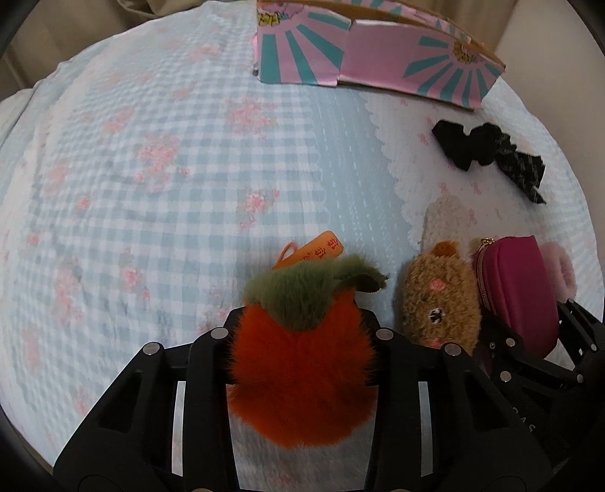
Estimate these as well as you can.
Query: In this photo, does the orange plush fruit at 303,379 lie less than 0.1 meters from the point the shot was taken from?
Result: yes
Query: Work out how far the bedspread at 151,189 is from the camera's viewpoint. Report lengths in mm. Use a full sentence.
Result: Measured from the camera, the bedspread at 151,189 is 154 millimeters away.
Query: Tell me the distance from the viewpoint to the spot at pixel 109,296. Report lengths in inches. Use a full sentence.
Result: The distance from the camera to the spot at pixel 109,296 is 5 inches.
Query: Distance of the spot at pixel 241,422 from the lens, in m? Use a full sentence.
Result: Along the camera's viewing axis, the spot at pixel 241,422 is 0.10 meters out.
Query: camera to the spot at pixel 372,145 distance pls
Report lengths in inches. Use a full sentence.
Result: From the viewpoint of this photo, the spot at pixel 372,145 is 7 inches away.
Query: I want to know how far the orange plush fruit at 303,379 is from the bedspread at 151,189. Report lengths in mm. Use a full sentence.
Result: The Euclidean distance from the orange plush fruit at 303,379 to the bedspread at 151,189 measures 171 millimeters.
